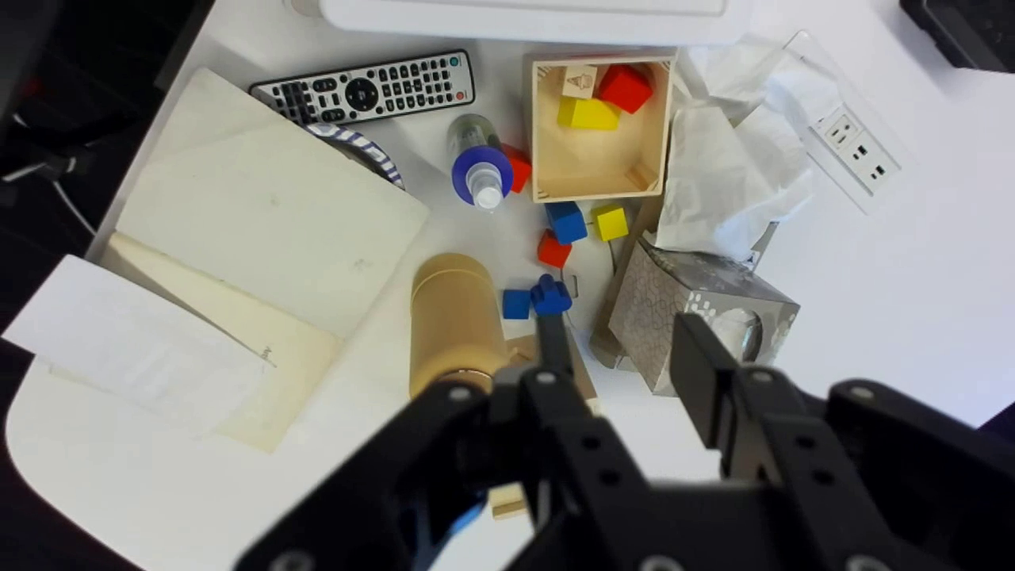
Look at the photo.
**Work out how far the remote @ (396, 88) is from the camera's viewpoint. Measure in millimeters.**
550

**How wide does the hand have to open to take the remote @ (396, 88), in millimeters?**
47

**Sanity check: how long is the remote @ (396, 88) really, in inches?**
7.4

